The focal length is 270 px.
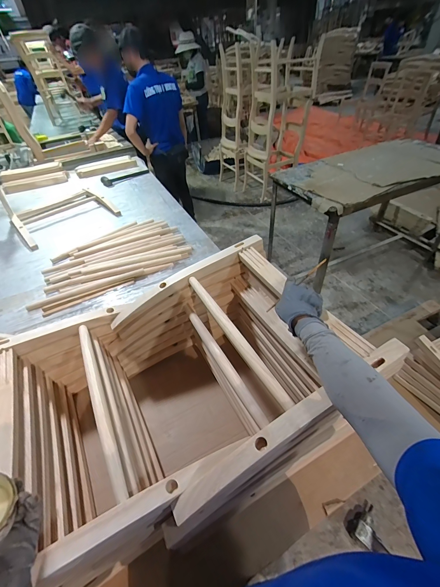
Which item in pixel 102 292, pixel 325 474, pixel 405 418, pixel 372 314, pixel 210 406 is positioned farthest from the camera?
pixel 372 314

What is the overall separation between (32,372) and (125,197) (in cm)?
134.3

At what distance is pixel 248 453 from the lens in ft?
1.318

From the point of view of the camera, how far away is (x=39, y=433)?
56.3cm

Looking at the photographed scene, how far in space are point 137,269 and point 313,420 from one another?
0.838 metres

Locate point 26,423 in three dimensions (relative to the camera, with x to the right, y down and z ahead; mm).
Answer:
(-384, 258, 537)

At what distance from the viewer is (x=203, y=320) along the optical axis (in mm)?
766

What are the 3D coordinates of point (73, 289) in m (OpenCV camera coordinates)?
(-0.532, -0.013, 0.986)

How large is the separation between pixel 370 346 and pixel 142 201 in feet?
5.063

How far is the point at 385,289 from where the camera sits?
6.982 feet

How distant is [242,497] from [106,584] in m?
0.294

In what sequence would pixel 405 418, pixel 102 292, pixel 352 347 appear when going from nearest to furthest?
pixel 405 418 < pixel 352 347 < pixel 102 292

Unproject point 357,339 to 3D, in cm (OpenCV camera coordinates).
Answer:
(25.0, 8.4, 49.3)

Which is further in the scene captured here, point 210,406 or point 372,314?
point 372,314

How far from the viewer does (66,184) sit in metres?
1.977

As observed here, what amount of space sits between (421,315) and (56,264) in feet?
7.128

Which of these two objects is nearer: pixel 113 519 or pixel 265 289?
pixel 113 519

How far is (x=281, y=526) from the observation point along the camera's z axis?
566 mm

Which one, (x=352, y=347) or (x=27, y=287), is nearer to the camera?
(x=352, y=347)

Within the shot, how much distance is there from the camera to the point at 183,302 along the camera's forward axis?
0.733 meters

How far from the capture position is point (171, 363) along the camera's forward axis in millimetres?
853

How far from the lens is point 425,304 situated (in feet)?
6.166

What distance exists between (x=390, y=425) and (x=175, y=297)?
0.528 m
